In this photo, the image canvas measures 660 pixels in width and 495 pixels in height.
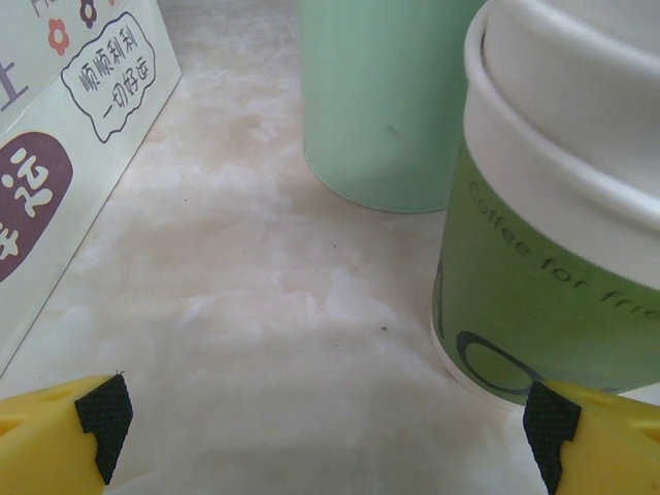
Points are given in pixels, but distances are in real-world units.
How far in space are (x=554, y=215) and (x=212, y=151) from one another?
0.636 feet

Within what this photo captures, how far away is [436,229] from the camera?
189mm

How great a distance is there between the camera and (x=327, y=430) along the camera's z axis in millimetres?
138

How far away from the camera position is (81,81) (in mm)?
181

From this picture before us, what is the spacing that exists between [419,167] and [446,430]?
103mm

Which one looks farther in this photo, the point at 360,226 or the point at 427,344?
the point at 360,226

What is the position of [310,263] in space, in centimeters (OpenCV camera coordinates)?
(-0.5, 0.6, 17.9)

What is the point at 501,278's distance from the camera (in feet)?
0.29

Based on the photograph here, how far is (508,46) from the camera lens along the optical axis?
0.06 metres

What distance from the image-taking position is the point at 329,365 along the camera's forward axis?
15.2cm

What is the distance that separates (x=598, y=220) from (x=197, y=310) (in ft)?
0.47

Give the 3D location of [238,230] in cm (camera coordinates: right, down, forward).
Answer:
(-4.0, -1.0, 19.1)

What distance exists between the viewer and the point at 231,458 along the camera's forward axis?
13.4 cm

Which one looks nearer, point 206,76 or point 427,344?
point 427,344

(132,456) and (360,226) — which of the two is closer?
(132,456)

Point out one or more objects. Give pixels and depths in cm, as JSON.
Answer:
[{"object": "mint-green straw holder", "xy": [382, 103], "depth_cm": 15.3}, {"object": "paper bag", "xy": [62, 155], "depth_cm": 17.5}]

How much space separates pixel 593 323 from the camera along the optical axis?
79 millimetres

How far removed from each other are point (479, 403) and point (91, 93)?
212 millimetres
